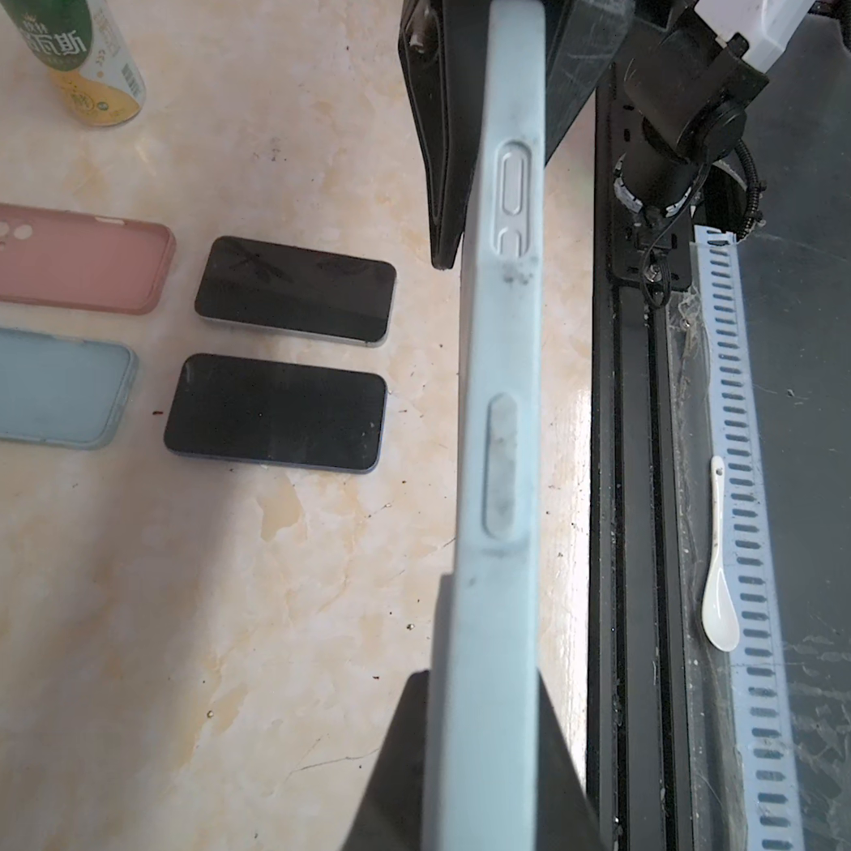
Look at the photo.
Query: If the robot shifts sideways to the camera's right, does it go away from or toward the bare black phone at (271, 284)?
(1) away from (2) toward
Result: 1
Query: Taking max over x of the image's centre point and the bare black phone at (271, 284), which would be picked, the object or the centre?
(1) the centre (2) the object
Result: 1
